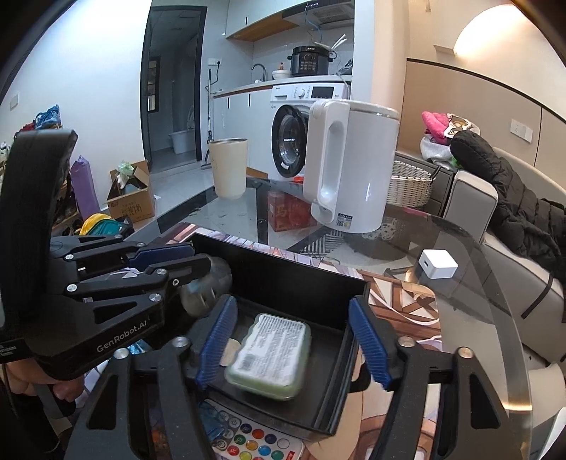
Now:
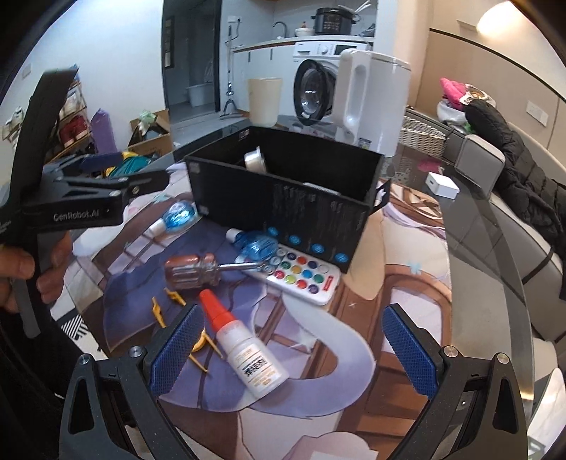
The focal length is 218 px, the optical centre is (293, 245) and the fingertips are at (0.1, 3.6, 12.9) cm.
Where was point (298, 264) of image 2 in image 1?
[253, 439]
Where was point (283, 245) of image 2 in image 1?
[237, 414]
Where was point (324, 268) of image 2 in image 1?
[284, 443]
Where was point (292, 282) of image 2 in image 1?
[247, 459]
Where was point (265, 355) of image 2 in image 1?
out of view
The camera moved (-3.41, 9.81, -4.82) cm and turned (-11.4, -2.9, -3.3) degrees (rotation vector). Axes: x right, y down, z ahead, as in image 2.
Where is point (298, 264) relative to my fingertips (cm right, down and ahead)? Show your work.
Same point in image 1: (253, 439)
Lens distortion: too large to triangulate
Depth by eye ~ 18.3 cm
Right of the camera = (x - centre x) * depth / focal length = (298 - 293) * 18.3 / 218 = 0.4 cm
Down from the camera = (y - centre y) * depth / focal length = (264 - 245) * 18.3 / 218 = 1.6 cm
Offset = (right, down, depth) - fingertips = (0.4, 1.6, 18.3) - (0.1, 3.6, 12.9) = (0.3, -2.0, 5.4) cm
Is that point where the fingertips would close? no
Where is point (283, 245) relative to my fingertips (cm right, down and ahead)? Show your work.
Same point in image 1: (237, 414)
Lens distortion: too large to triangulate
Depth by eye ~ 19.8 cm
Right of the camera = (x - centre x) * depth / focal length = (283 - 293) * 19.8 / 218 = -0.9 cm
Down from the camera = (y - centre y) * depth / focal length = (245 - 245) * 19.8 / 218 = 0.0 cm
Offset = (right, down, depth) - fingertips = (-0.9, 0.0, 19.8) - (0.1, 3.6, 12.9) = (-1.0, -3.6, 6.9) cm
Is that point where the fingertips would close? no
